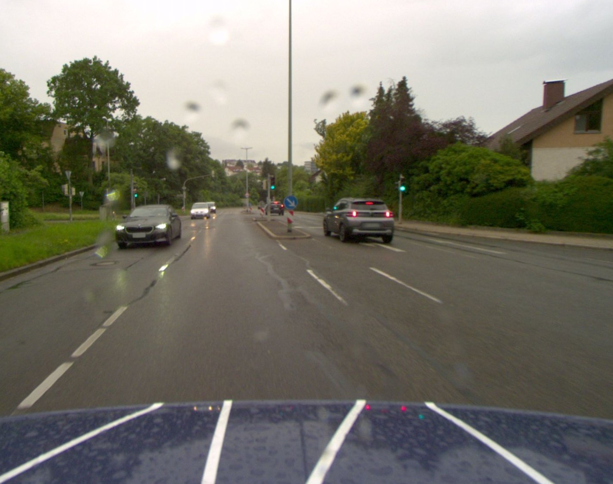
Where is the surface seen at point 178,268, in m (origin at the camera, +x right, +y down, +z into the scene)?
(-3.26, 0.68, 9.51)

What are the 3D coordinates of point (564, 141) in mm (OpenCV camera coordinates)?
(16089, -6717, 28904)

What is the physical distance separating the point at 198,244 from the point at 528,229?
559 inches

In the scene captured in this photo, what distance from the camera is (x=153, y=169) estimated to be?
73.9 m

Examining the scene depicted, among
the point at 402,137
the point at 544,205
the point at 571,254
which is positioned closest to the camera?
the point at 571,254

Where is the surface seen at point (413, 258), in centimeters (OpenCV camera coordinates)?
(274, 39, 1171)

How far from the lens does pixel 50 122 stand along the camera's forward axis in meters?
47.9

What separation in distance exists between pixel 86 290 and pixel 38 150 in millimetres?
53799

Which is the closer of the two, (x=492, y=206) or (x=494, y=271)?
(x=494, y=271)

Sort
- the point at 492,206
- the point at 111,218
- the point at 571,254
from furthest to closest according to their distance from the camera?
the point at 492,206, the point at 111,218, the point at 571,254

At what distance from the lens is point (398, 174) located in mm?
29426

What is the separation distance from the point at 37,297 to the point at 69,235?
6.54 m

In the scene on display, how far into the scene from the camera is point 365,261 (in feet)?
35.1

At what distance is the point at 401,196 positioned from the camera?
2621 cm

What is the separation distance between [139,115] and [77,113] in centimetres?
2355

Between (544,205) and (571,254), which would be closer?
(571,254)

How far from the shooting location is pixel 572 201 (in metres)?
18.0

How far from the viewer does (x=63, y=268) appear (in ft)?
30.8

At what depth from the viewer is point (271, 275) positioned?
861cm

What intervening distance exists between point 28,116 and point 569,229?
54.5 metres

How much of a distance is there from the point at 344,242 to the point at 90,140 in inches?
2162

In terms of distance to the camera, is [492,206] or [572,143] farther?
[572,143]

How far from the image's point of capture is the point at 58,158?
51122 mm
